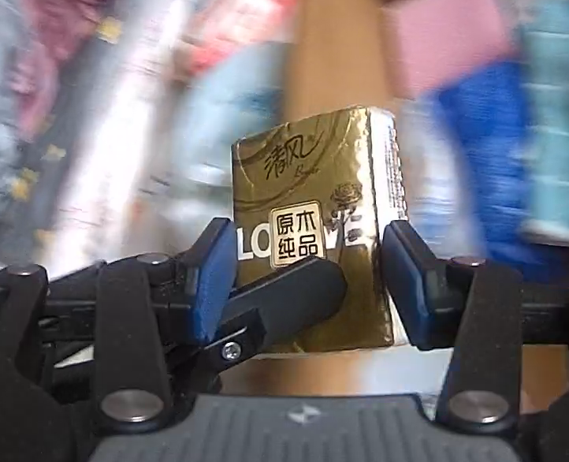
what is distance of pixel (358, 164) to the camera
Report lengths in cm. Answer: 14.5
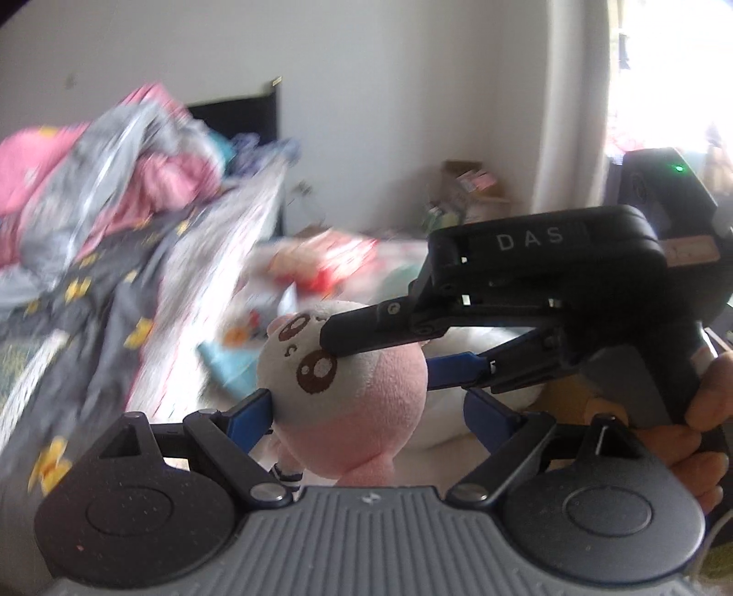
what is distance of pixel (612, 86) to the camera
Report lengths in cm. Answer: 111.4
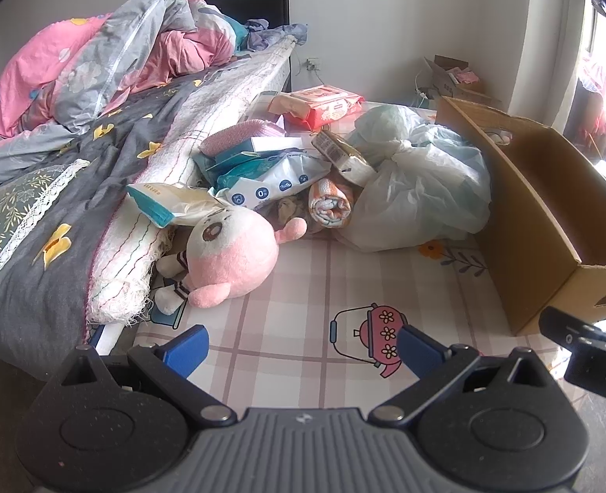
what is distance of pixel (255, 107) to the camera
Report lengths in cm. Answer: 63.3
